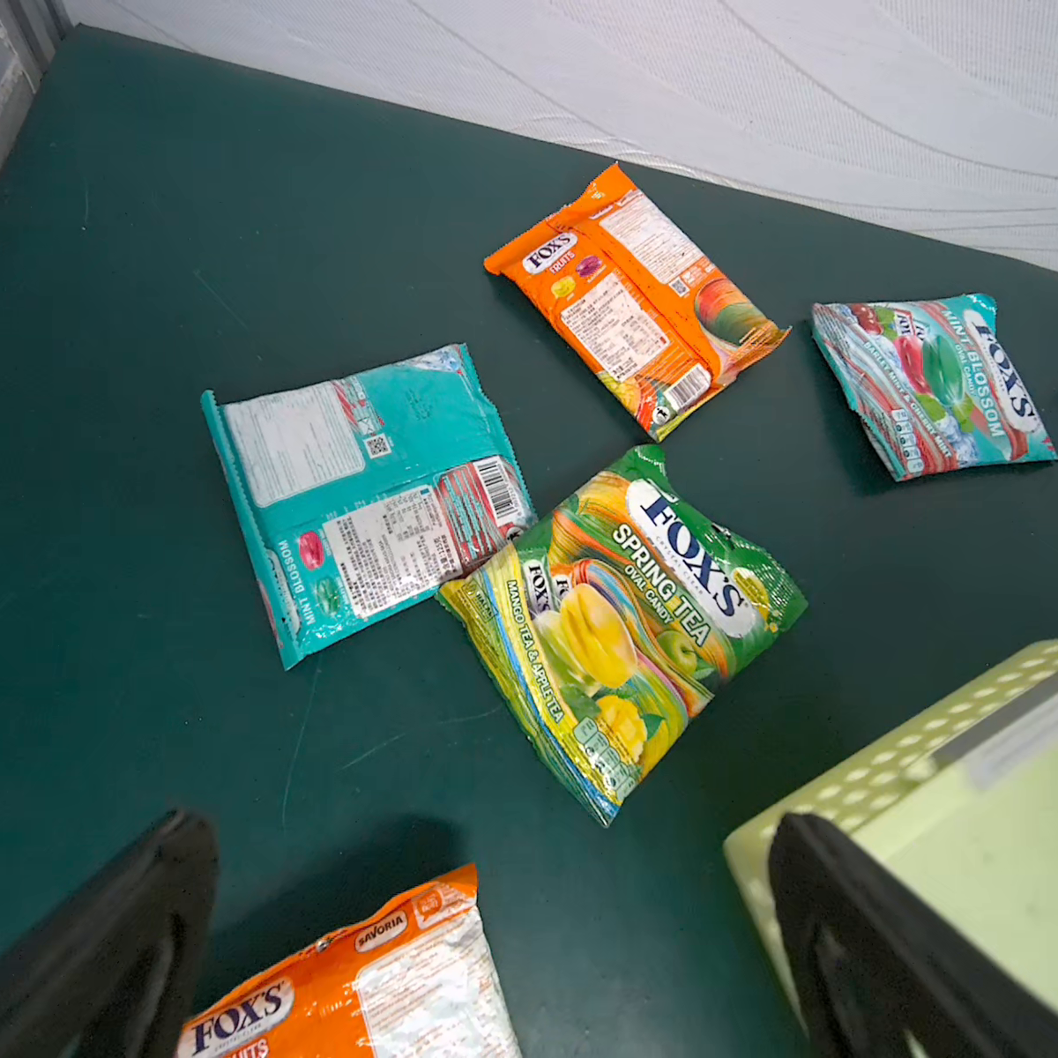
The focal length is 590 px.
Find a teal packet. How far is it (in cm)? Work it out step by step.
Pixel: (371, 472)
Opposite edges: (242, 531), (511, 447)
Size in pixels = √((511 - 242)² + (531 - 447)²) = 282 px
Real size ≈ 14.8 cm
Depth = focal length · real size / size in pixels = 590 · 14.8 / 282 = 31.0 cm
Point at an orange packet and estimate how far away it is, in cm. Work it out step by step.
Pixel: (623, 284)
Opposite edges: (554, 214), (725, 387)
Size in pixels = √((725 - 554)² + (387 - 214)²) = 243 px
Real size ≈ 16.2 cm
Depth = focal length · real size / size in pixels = 590 · 16.2 / 243 = 39.3 cm
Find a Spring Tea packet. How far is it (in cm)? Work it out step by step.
Pixel: (629, 604)
Opposite edges: (515, 716), (710, 521)
Size in pixels = √((710 - 515)² + (716 - 521)²) = 276 px
Real size ≈ 15.2 cm
Depth = focal length · real size / size in pixels = 590 · 15.2 / 276 = 32.5 cm
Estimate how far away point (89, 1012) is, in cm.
7.2
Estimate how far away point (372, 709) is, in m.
0.291
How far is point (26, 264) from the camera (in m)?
0.337
